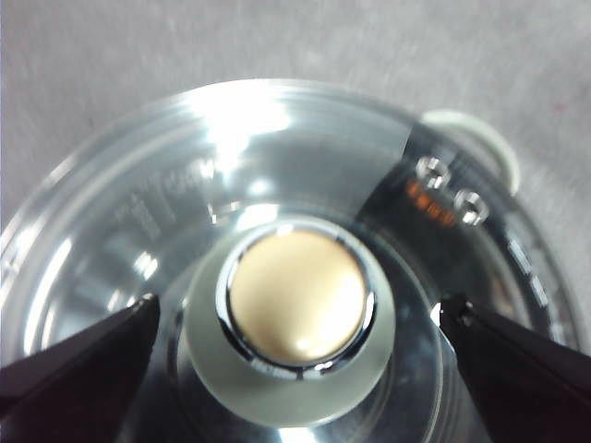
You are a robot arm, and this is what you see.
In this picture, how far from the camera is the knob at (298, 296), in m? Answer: Looks like 0.118 m.
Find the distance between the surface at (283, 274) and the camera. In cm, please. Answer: About 12.0 cm from the camera.
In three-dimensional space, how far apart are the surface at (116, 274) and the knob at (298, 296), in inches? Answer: Best guess: 5.1 in.
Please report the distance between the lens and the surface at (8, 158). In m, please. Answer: The camera is 0.345 m from the surface at (8, 158).
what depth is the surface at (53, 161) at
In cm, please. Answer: Estimated at 34.5 cm.
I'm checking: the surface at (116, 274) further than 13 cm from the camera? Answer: yes
